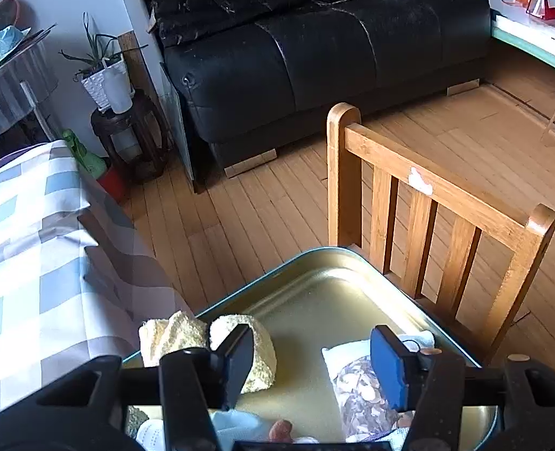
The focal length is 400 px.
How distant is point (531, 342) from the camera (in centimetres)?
60.4

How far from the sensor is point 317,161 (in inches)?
43.61

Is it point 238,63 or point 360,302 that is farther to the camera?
point 238,63

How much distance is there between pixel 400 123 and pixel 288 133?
0.353m

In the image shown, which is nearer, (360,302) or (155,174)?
(360,302)

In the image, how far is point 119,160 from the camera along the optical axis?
46.72 inches

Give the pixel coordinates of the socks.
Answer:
(191, 338)

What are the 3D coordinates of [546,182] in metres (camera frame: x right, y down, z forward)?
(0.691, -0.117, 0.870)

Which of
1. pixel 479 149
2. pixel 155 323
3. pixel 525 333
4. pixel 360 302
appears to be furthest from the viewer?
pixel 479 149

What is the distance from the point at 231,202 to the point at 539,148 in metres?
0.882

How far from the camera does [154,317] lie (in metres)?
0.512

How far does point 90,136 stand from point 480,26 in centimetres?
126.8

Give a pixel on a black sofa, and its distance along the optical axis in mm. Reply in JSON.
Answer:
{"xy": [331, 36], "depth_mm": 943}

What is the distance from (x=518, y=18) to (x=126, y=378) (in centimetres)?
138.8

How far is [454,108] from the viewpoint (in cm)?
116.4

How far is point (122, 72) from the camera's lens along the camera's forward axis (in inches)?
39.69

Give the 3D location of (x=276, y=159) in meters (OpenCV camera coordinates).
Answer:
(-0.004, -0.188, 1.148)

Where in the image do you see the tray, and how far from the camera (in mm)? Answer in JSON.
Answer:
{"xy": [320, 295], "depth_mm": 328}

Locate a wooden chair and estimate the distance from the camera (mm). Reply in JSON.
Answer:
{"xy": [419, 239], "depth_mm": 353}

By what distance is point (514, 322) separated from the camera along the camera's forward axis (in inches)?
25.21

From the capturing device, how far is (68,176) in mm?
598
